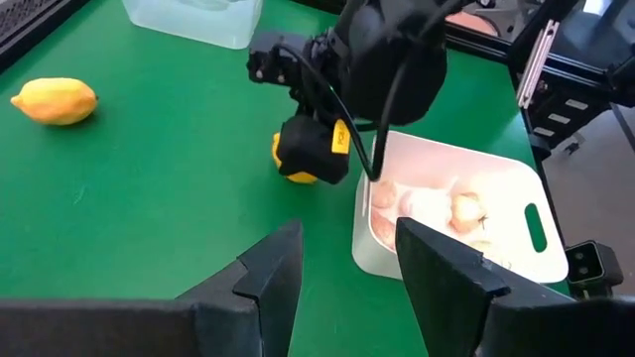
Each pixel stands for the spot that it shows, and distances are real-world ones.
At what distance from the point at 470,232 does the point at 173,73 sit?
1.417 feet

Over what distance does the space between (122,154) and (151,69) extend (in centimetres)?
14.3

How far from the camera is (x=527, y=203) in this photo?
358 millimetres

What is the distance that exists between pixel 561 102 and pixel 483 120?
0.892 feet

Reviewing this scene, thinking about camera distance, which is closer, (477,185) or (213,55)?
(477,185)

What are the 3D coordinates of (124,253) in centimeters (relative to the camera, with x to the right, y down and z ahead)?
(-18.4, 6.7, 30.0)

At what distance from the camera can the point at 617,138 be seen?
6.450 ft

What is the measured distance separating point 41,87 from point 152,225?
0.182 metres

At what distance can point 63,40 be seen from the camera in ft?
1.410

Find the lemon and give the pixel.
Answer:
(296, 177)

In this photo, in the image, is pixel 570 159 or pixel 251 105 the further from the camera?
pixel 570 159

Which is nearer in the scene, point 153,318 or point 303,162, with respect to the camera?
point 153,318

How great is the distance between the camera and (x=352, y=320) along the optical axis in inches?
12.24

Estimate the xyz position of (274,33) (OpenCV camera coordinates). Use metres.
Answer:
(-0.040, -0.130, 0.279)

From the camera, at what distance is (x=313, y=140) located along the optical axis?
0.252 metres

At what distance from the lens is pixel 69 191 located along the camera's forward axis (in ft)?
1.051

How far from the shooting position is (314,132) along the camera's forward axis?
25.5 cm

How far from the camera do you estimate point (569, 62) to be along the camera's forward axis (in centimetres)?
65.6
